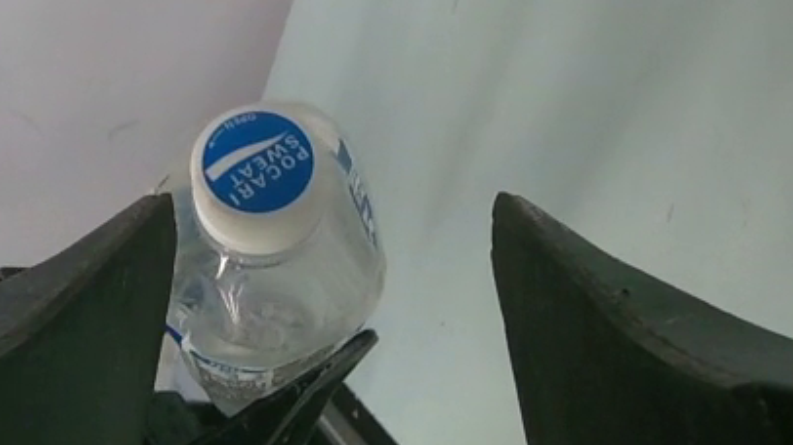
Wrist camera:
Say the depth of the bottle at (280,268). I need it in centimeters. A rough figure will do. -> Roughly 19cm.
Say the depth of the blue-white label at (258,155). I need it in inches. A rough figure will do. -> I'd estimate 7in.
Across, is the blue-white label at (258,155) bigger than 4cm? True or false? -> False
